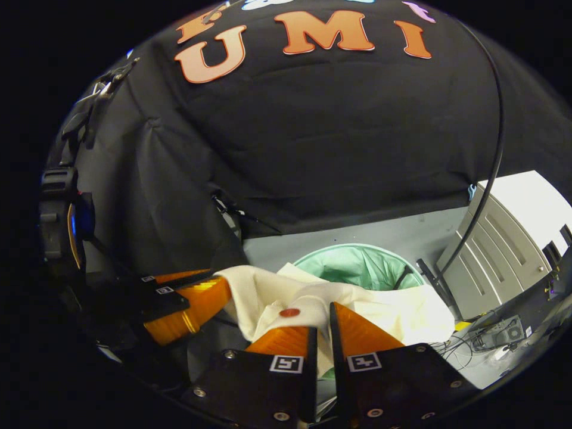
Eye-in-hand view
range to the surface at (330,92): 0.571 metres.
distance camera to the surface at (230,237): 1.044 metres.
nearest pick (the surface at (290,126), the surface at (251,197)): The surface at (290,126).
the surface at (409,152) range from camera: 0.710 metres.
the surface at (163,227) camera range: 0.836 metres.
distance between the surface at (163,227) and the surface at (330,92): 1.023 metres.
